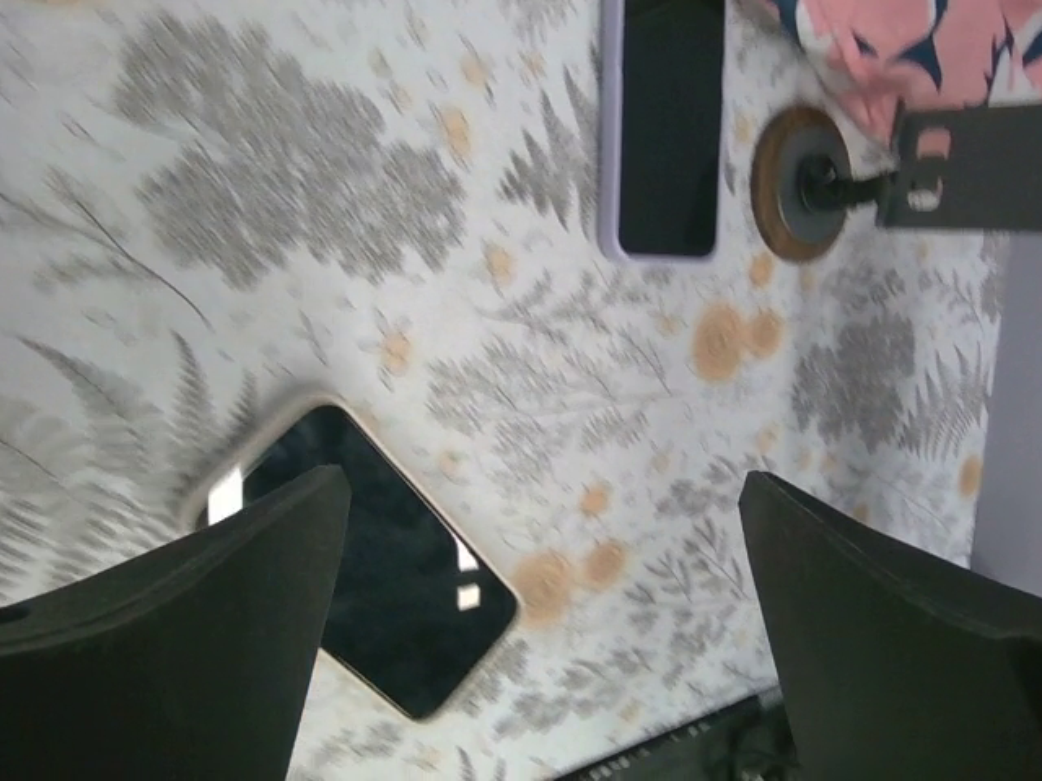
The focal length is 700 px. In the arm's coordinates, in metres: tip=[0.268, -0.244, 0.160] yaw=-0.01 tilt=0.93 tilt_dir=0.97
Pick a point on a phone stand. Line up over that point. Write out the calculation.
Phone stand: pixel (1006, 166)
Spot straight below the gripper: (321, 401)
Offset right in the picture ~ 0.311 m
Offset up in the picture ~ 0.106 m
Picture right, in the arm's axes = (cos(yaw), sin(yaw)) = (cos(-0.01), sin(-0.01)) = (1.000, -0.010)
Picture up, in the arm's axes = (-sin(yaw), cos(yaw)) = (0.010, 1.000)
Move = offset right * picture right + offset up * picture up = 0.311 * (1.000, -0.010) + 0.106 * (0.010, 1.000) = (0.312, 0.103) m
Goal = tip + move = (0.268, -0.244) + (0.312, 0.103) = (0.580, -0.141) m
Length of the move = sqrt(0.312**2 + 0.103**2) = 0.329 m
Lined up already (within 0.02 m)? 0.329 >= 0.02, so no
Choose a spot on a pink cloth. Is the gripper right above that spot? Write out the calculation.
Pink cloth: pixel (901, 52)
Spot straight below the gripper: (321, 401)
Offset right in the picture ~ 0.319 m
Offset up in the picture ~ 0.177 m
Picture right, in the arm's axes = (cos(yaw), sin(yaw)) = (cos(-0.01), sin(-0.01)) = (1.000, -0.010)
Picture up, in the arm's axes = (-sin(yaw), cos(yaw)) = (0.010, 1.000)
Move = offset right * picture right + offset up * picture up = 0.319 * (1.000, -0.010) + 0.177 * (0.010, 1.000) = (0.321, 0.174) m
Goal = tip + move = (0.268, -0.244) + (0.321, 0.174) = (0.589, -0.070) m
Length of the move = sqrt(0.321**2 + 0.174**2) = 0.365 m
Lined up (within 0.02 m)? 0.365 >= 0.02, so no
